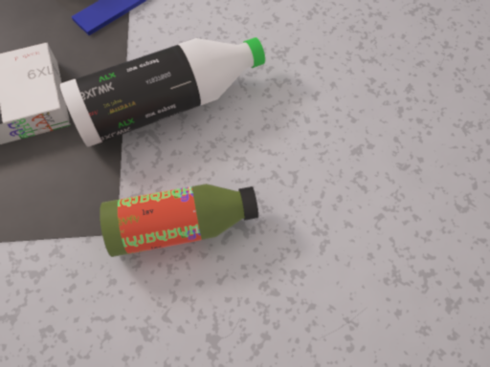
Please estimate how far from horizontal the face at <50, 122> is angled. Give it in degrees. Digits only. 90
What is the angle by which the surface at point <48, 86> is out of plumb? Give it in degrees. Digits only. 90
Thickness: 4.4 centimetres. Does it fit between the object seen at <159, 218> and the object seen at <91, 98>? yes
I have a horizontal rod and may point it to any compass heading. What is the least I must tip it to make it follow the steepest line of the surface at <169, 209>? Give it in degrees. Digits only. 7
